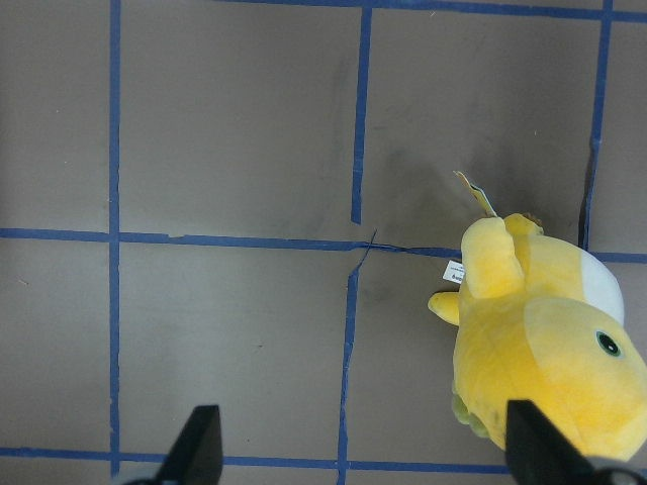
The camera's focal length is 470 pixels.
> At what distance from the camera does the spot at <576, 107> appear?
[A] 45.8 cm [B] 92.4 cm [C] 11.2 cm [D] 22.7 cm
[A]
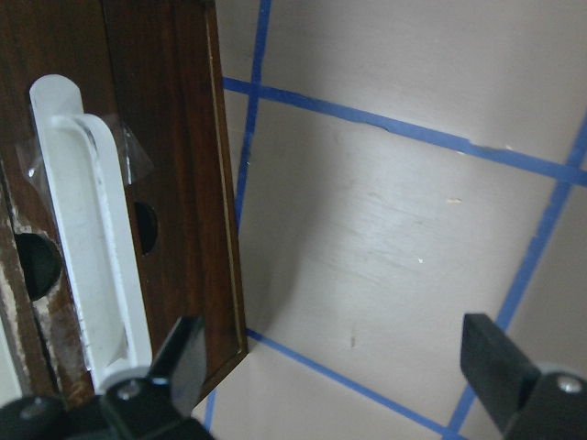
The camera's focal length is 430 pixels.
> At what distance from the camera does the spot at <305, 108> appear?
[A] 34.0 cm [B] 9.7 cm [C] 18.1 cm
[A]
